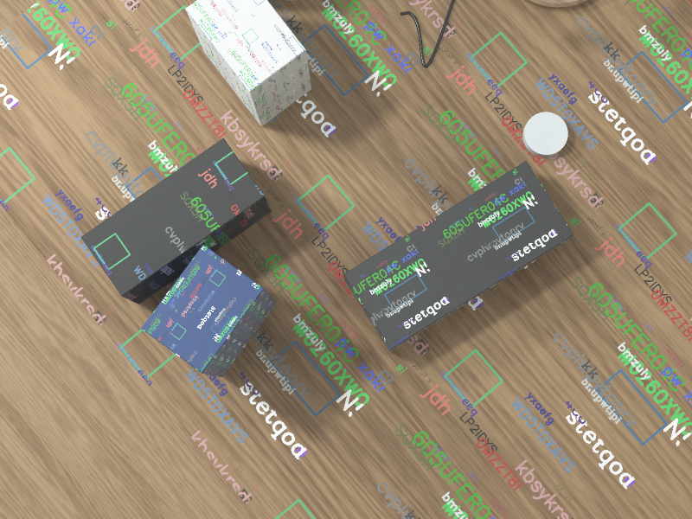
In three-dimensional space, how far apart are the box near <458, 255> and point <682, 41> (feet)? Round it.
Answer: 1 ft
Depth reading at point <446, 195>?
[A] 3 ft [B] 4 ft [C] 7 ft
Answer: B
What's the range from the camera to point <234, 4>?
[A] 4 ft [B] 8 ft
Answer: A
